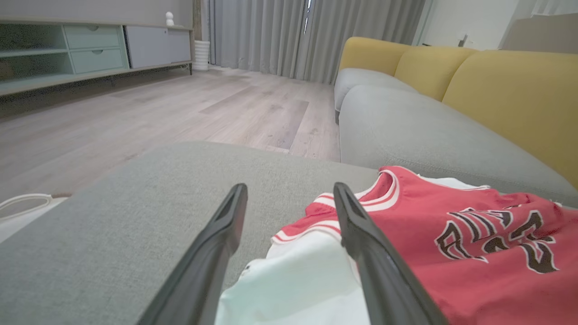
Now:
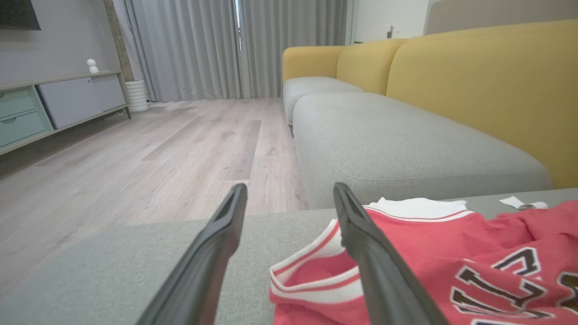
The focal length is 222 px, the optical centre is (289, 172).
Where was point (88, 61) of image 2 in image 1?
[167, 14]
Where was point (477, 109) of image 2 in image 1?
[529, 131]
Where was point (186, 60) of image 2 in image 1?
[251, 31]
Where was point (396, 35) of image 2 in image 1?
[468, 45]
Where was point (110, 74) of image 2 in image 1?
[184, 29]
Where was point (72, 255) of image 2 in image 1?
[181, 144]
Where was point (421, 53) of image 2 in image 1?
[490, 66]
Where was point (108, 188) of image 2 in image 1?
[169, 127]
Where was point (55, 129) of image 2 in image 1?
[130, 68]
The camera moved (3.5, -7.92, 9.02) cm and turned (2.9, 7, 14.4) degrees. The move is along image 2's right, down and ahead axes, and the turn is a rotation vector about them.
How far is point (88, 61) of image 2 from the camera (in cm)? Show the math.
Same point in image 1: (167, 14)
Lens distortion: too large to triangulate
Depth ≈ 203.0 cm
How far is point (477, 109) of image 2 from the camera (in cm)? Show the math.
Same point in image 1: (529, 131)
Lens distortion: too large to triangulate
Depth ≈ 76.4 cm
